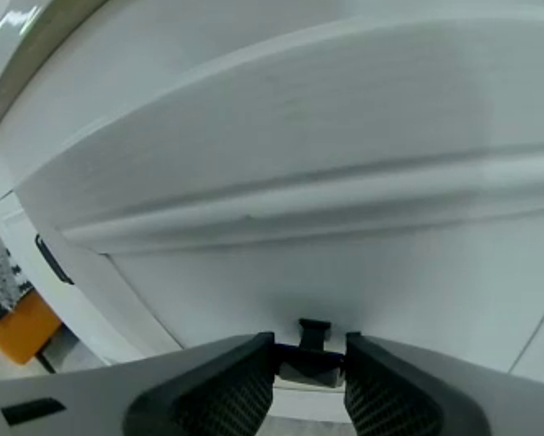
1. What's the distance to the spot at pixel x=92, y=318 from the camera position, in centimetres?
46.8cm
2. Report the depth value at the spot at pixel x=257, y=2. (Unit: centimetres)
11.1cm
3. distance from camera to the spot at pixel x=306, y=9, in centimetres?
10.7cm
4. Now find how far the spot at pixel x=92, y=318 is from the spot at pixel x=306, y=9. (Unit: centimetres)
63.7cm
